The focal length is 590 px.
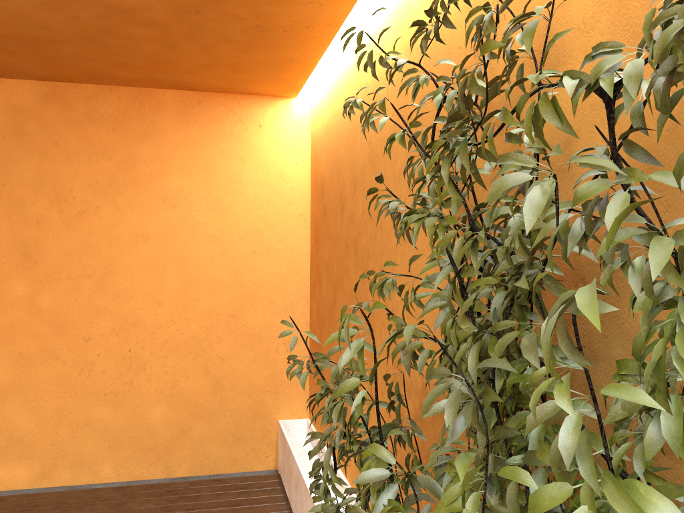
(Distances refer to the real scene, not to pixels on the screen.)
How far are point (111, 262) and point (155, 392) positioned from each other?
1050mm

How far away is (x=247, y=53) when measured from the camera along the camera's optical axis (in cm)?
367

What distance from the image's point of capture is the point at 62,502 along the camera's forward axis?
411 centimetres

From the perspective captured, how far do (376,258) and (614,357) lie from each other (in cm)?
178

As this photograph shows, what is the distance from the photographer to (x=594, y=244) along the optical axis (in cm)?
132

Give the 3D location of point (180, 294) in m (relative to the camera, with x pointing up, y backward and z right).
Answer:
(-0.30, -4.59, -1.25)

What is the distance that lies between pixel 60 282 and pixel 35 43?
5.63 feet

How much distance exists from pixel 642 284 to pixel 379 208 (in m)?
2.10

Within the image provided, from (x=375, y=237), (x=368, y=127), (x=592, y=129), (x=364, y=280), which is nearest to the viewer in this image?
(x=592, y=129)

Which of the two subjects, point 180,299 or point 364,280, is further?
point 180,299

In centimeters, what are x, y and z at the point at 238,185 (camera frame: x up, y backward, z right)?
(56, -468, -81)

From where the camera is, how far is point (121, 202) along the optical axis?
4.48 m

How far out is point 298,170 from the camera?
4.79 meters

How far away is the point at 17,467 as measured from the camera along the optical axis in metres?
4.35

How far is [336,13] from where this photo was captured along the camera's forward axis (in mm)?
3041

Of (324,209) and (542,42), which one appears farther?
(324,209)

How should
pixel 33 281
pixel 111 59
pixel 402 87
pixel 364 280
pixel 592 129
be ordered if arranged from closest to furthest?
pixel 592 129, pixel 402 87, pixel 364 280, pixel 111 59, pixel 33 281

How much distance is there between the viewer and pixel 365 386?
10.4 feet

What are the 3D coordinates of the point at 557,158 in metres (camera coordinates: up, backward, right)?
(0.24, -1.46, 0.53)

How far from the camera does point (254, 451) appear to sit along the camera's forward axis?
15.6ft

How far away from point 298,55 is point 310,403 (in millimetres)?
2512

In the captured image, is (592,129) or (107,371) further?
(107,371)

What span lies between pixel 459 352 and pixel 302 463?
135 inches
